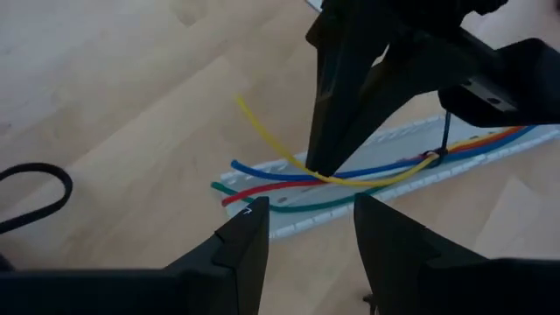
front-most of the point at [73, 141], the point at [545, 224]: the point at [73, 141]
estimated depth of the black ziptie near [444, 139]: 11.8 inches
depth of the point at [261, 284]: 3.4 inches
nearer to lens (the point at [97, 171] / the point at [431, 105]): the point at [97, 171]
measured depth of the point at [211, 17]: 11.1 inches
